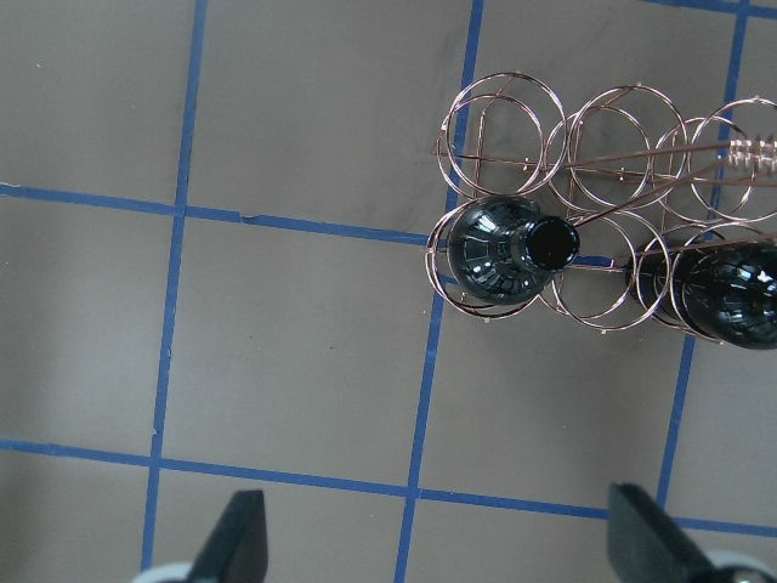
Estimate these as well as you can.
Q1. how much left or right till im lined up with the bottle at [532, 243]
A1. right 53 millimeters

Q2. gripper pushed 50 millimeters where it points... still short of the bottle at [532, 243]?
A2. yes

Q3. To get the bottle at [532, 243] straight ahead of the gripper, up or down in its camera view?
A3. up

